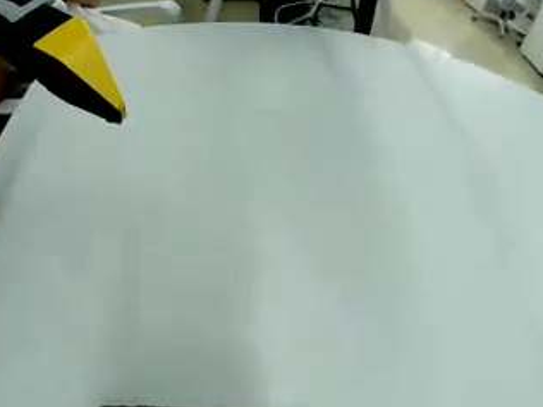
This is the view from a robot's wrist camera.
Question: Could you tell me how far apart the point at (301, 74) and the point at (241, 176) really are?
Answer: ~184 mm

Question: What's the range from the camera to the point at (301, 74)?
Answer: ~419 mm

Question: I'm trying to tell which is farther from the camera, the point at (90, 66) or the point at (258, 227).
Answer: the point at (258, 227)

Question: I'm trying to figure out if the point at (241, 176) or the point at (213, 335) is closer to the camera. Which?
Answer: the point at (213, 335)

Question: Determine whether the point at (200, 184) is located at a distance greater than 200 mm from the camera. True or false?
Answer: true

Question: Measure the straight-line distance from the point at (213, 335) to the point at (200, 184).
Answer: ~128 mm

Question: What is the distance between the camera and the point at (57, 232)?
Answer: ~258 mm

